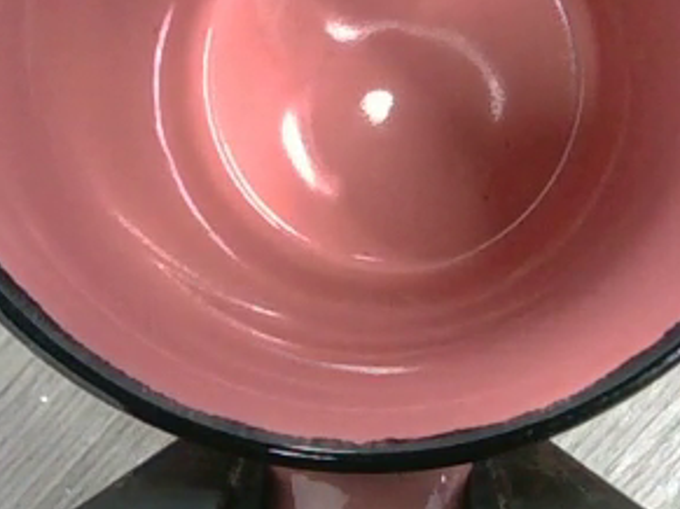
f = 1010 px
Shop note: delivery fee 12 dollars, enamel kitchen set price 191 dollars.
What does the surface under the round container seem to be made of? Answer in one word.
Wood
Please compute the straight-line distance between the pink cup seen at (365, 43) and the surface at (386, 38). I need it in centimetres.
0.3 cm
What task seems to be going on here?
The gripper seems to be reaching for or handling a pink cup with a black rim.
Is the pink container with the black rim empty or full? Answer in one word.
Empty
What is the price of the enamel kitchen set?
191 dollars
